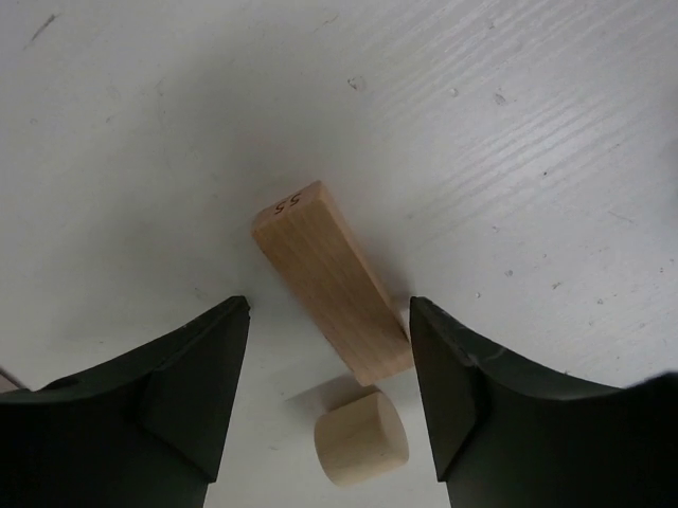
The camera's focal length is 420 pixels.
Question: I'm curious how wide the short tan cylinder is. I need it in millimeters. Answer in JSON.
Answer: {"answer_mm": 37}

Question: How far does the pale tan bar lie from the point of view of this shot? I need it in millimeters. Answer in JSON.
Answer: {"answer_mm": 130}

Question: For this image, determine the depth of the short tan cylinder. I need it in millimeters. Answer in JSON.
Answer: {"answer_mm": 158}

